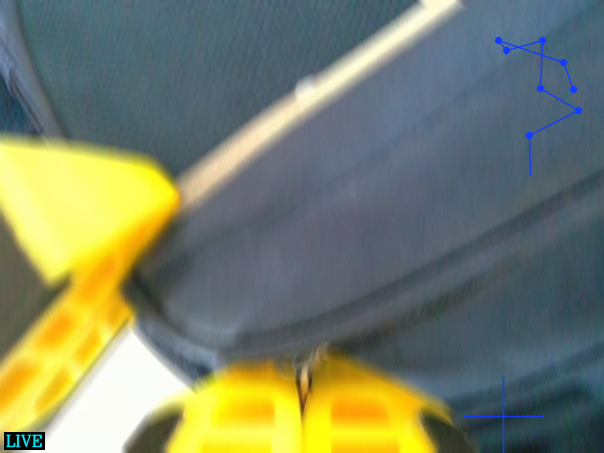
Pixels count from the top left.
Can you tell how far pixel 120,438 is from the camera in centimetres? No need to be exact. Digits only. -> 21
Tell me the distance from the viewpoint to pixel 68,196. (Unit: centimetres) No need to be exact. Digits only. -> 7
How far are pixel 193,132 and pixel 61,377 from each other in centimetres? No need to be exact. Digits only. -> 6
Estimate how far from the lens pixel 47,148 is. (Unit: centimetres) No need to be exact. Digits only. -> 8
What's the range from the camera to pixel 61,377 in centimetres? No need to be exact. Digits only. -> 8
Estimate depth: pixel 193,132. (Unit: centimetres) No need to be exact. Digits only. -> 8
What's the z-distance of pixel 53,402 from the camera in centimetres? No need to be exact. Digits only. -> 8
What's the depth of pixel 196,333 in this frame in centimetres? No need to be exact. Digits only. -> 8
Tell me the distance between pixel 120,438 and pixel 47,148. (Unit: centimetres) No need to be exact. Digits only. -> 20
